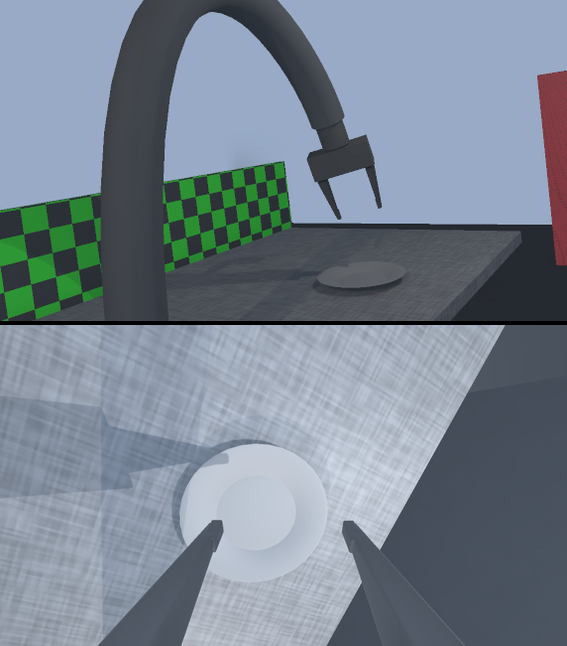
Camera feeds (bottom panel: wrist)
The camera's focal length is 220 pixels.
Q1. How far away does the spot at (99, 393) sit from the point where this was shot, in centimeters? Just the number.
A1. 21.0

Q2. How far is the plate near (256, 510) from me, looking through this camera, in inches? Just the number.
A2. 10.4

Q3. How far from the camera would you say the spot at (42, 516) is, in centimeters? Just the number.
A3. 22.5

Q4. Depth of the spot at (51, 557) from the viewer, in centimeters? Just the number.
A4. 23.6

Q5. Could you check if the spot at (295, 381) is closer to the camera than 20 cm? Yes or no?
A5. No

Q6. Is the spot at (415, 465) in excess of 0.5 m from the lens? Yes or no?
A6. No

